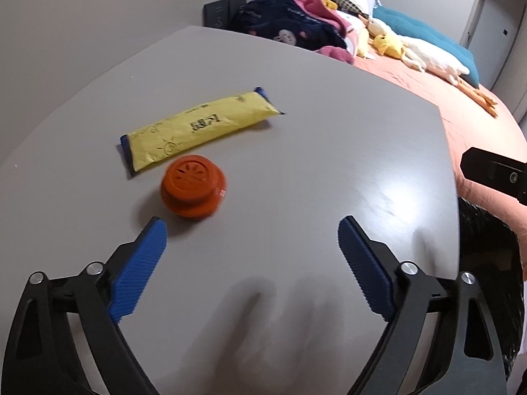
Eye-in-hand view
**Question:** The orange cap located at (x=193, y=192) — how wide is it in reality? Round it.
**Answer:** 4 centimeters

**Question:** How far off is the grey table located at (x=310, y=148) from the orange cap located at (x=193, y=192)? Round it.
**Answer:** 12 centimeters

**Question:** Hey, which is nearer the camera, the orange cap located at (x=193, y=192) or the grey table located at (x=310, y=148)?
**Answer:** the orange cap

